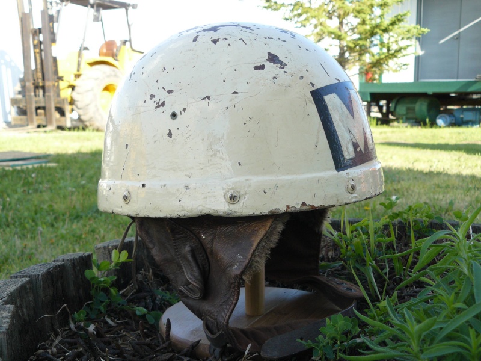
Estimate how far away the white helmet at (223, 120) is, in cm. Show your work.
Edges: (101, 165), (381, 165)
Physical span ≈ 25.8 cm
Span in the image = 381 - 101 = 280 px
Focal length ≈ 530 px
Depth = focal length · physical span / span in the image = 530 · 25.8 / 280 = 48.8 cm
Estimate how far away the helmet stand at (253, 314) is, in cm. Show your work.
Edges: (165, 311), (352, 315)
Physical span ≈ 22.3 cm
Span in the image = √((352 - 165)² + (315 - 311)²) = 187 px
Depth = focal length · physical span / span in the image = 530 · 22.3 / 187 = 63.2 cm
